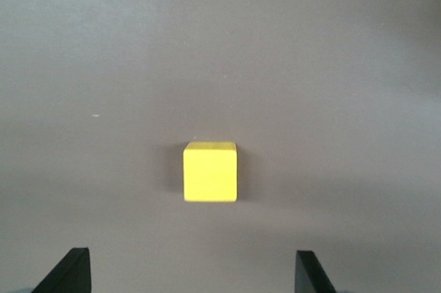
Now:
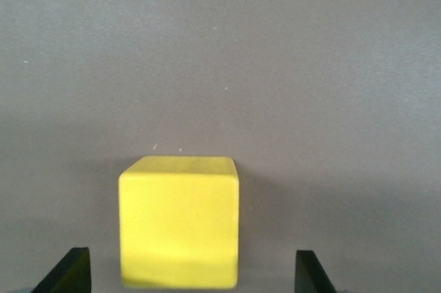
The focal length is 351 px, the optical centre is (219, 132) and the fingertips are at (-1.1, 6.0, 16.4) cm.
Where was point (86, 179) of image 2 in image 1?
[159, 155]
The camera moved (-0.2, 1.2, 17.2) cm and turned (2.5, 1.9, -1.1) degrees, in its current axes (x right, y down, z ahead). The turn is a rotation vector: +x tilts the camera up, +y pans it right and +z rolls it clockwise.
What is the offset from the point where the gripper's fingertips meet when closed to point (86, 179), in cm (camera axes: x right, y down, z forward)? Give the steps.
Match in image 1: (159, 155)
Lens distortion: small
Corrected for the turn = (159, 155) rotated by (-2.5, -1.9, 1.1) degrees = (146, 169)
Parallax in x = 146 - 86 = 60 px
Pixels from centre = 146 - 219 = -73 px
Depth = (focal length * move right - pixels from centre * move ahead) / parallax = (351 * (-0.2) - (-73) * 17.2) / 60 = (-70.2 - (-1255.6)) / 60 = 1185.4 / 60 = 19.8 cm
Right of the camera = (x - centre x) * depth / focal length = (86 - 219) * 19.8 / 351 = -7.5 cm
Down from the camera = (y - centre y) * depth / focal length = (179 - 132) * 19.8 / 351 = 2.7 cm
From the fingertips = (right, down, depth) - fingertips = (-7.5, 2.7, 19.8) - (-1.1, 6.0, 16.4) = (-6.4, -3.3, 3.4) cm
Between the fingers? no
